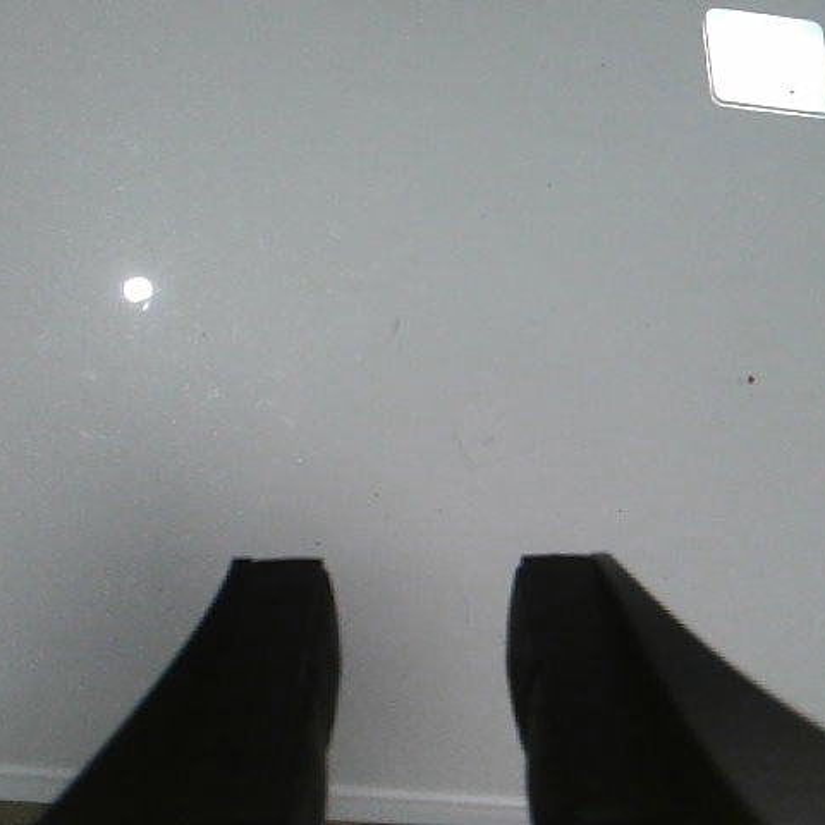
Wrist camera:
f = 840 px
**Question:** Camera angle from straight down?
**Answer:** 25°

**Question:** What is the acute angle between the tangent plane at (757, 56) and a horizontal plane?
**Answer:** 0°

